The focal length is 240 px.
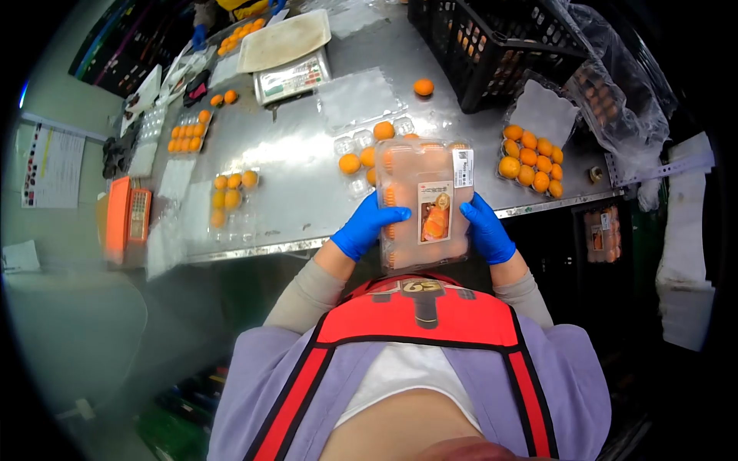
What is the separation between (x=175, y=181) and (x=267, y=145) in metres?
0.388

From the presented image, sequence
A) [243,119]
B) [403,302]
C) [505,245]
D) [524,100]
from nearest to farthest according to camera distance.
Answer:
[403,302] → [505,245] → [524,100] → [243,119]

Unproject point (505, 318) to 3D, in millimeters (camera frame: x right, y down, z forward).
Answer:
(167, 105, 218)

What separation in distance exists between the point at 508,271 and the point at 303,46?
71.9cm

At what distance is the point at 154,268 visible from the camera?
23.97 inches

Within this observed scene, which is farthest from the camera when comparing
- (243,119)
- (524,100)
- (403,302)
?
(243,119)

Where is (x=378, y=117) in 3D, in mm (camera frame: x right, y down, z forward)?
(48, -280, 559)

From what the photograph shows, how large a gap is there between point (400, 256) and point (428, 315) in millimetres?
154

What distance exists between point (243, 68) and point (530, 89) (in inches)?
30.61

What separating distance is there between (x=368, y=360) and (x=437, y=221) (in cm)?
23.9

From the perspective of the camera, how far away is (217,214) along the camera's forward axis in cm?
58.3

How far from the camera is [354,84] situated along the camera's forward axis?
568 mm

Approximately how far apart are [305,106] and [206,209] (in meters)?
0.436

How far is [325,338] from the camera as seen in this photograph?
8.76 inches

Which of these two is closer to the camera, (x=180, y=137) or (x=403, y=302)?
(x=403, y=302)

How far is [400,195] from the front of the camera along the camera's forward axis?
33.8cm

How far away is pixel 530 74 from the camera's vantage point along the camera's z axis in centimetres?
35.7

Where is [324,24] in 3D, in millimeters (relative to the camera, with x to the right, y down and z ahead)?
(-101, -587, 494)

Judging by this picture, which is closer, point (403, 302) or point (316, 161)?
point (403, 302)

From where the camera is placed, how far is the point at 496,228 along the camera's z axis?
33.7cm

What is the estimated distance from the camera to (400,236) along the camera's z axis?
1.212 feet

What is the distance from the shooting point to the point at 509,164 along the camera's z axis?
1.545 ft
